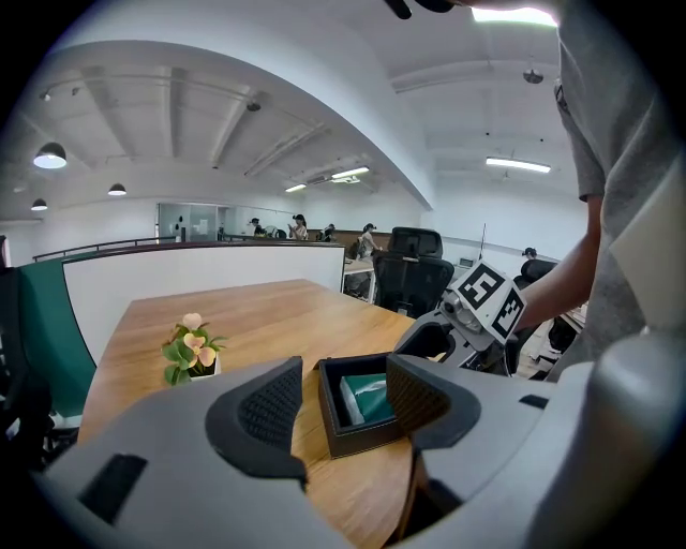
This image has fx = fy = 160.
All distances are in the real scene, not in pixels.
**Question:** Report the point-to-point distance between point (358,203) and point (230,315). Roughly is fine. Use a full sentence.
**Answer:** Going straight from point (358,203) to point (230,315) covers 518 cm.

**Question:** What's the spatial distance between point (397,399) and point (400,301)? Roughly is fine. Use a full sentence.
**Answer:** The vector from point (397,399) to point (400,301) has a length of 109 cm.

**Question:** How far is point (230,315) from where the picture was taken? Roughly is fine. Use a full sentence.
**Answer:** By my estimate, point (230,315) is 51 cm from the camera.

